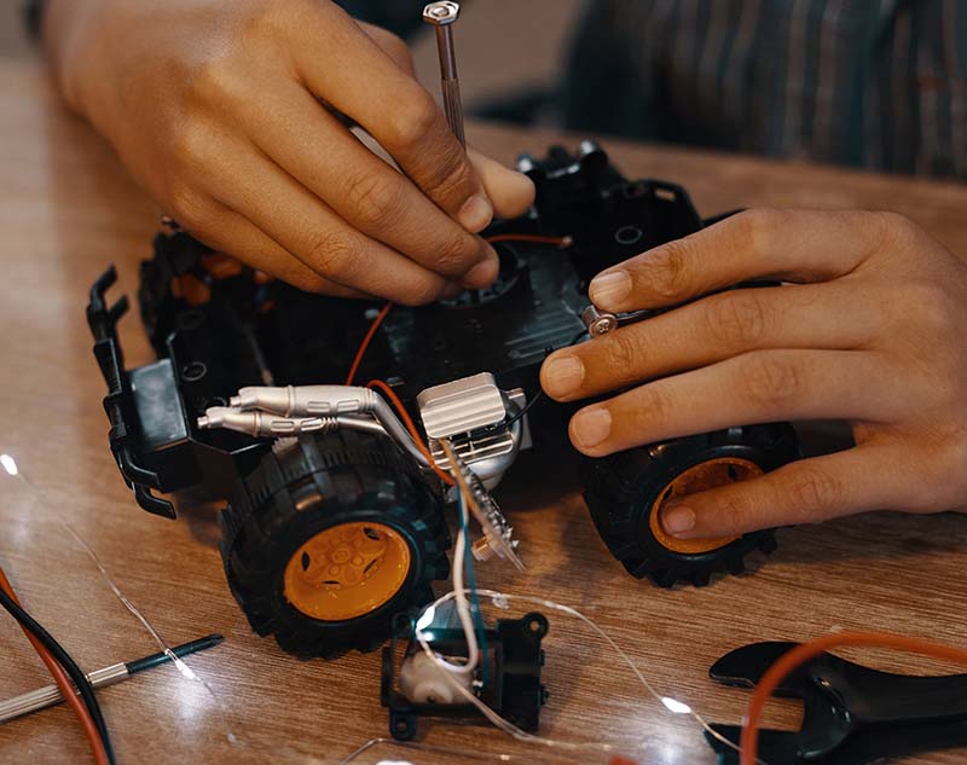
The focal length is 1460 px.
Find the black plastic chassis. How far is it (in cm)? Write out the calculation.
Pixel: (339, 326)
Endpoints: (106, 409), (696, 215)
Size in pixels = sqrt((696 - 106)^2 + (409 - 215)^2) = 621 px
Physical size ≈ 16.5 cm
Distance = focal length * physical size / size in pixels = 1460 * 16.5 / 621 = 38.8 cm
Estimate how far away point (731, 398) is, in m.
0.341
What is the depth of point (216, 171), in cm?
36.6
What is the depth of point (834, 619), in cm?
35.6
